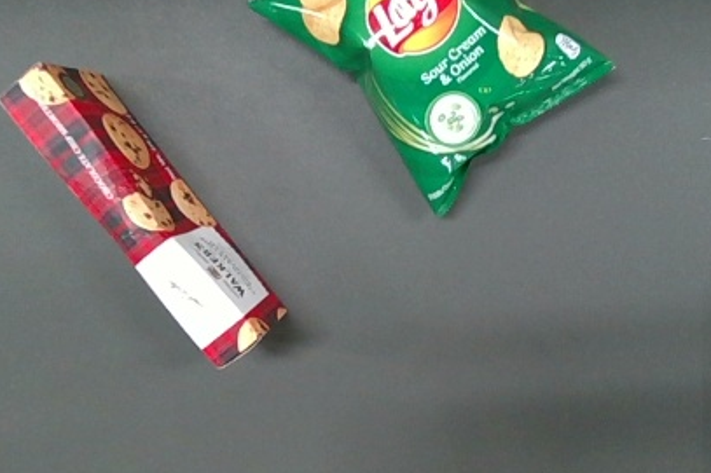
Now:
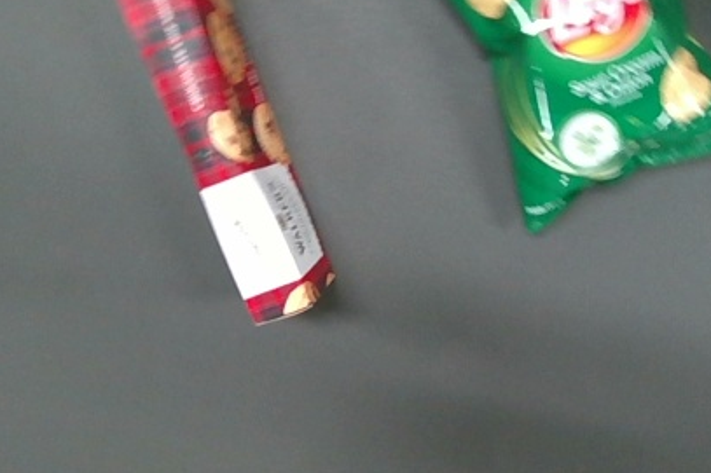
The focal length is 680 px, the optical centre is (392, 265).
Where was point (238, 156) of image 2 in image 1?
[157, 227]
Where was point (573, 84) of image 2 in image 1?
[424, 76]
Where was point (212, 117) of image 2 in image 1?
[124, 201]
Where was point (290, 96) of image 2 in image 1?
[199, 166]
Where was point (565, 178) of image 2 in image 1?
[446, 158]
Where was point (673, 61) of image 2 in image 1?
[500, 29]
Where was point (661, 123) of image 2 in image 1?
[510, 84]
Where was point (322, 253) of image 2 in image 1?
[267, 293]
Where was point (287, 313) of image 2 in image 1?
[242, 350]
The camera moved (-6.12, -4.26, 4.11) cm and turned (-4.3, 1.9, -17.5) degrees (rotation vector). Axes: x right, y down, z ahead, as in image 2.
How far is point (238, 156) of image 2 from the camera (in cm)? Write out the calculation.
In image 1: (157, 227)
Lens distortion: small
Without the rotation = (157, 227) rotated by (4.3, -1.9, 17.5) degrees = (160, 101)
Parallax in x = 160 − 238 = -78 px
Pixels from centre = 160 − 392 = -232 px
Depth = (focal length × move right − pixels from centre × move ahead) ÷ parallax = (680 × (-6.12) − (-232) × 4.11) ÷ (-78) = (-4161.6 − (-953.52)) ÷ (-78) = -3208.08 ÷ (-78) = 41.1 cm
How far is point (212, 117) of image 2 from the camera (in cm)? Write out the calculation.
In image 1: (124, 201)
Lens distortion: small
Without the rotation = (124, 201) rotated by (4.3, -1.9, 17.5) degrees = (134, 65)
Parallax in x = 134 − 212 = -78 px
Pixels from centre = 134 − 392 = -258 px
Depth = (focal length × move right − pixels from centre × move ahead) ÷ parallax = (680 × (-6.12) − (-258) × 4.11) ÷ (-78) = (-4161.6 − (-1060.38)) ÷ (-78) = -3101.22 ÷ (-78) = 39.8 cm
